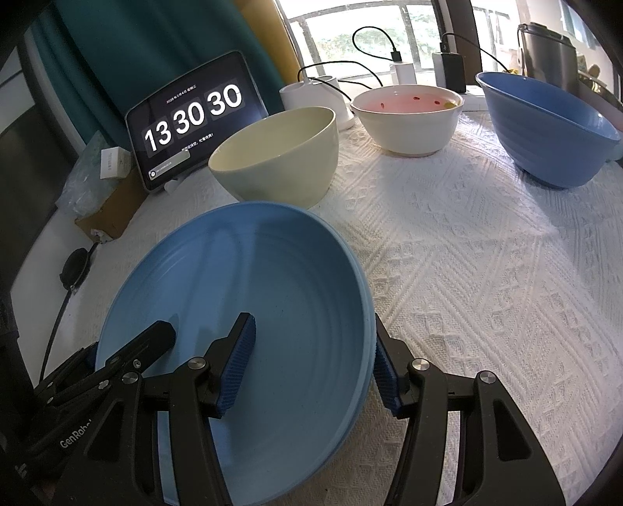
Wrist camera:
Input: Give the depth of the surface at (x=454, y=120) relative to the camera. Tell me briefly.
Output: Somewhere near 16.5 cm.
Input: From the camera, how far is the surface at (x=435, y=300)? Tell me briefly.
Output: Depth: 12.2 cm.
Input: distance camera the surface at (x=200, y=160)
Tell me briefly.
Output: Its depth is about 34.1 cm.
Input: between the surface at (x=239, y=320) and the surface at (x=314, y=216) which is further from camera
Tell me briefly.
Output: Probably the surface at (x=314, y=216).
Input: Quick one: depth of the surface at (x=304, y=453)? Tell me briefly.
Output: Maybe 7.4 cm.
